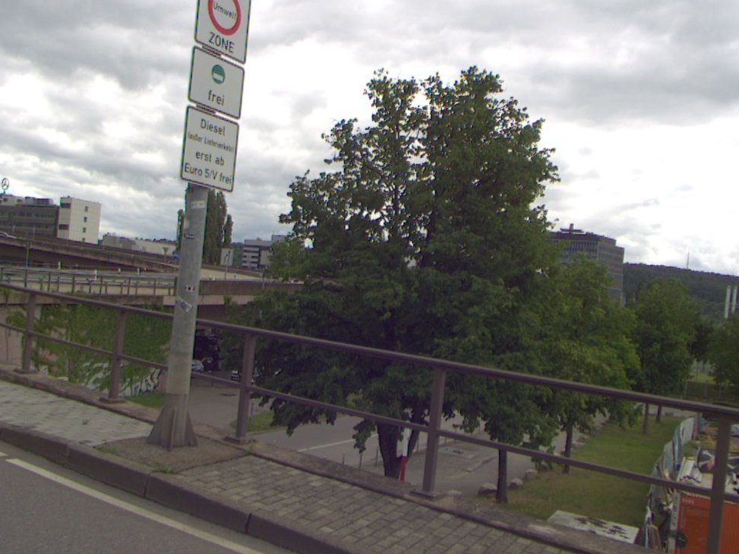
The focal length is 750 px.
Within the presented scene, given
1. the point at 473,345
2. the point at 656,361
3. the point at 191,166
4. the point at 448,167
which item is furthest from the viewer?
the point at 656,361

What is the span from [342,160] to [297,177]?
1.41m

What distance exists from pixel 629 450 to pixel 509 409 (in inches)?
1188

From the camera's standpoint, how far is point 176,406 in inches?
1712

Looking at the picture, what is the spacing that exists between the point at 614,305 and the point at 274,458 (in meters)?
17.2

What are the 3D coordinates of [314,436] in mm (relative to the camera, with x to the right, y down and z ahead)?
(-2971, 8356, 40523)

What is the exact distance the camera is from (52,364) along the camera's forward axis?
37.2 metres

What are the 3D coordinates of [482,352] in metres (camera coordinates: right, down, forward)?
(2.75, 1.78, 18.28)

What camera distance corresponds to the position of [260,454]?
34577mm

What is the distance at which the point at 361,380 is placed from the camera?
20087 millimetres

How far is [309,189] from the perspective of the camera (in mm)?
22254

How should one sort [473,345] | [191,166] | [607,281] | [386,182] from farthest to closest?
[607,281], [386,182], [473,345], [191,166]

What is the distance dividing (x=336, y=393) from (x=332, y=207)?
261 inches

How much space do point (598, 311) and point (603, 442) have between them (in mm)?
16463

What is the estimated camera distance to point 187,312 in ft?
179

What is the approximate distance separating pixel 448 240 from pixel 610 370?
12926 millimetres

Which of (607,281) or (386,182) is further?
(607,281)

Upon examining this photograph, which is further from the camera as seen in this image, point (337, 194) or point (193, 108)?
point (337, 194)

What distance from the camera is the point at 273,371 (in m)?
20.6

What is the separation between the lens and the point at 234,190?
21.6ft

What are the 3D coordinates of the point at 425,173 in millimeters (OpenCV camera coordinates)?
(1515, -2702, 20709)

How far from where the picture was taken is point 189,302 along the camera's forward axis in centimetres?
4788

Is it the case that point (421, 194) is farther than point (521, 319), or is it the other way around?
point (521, 319)
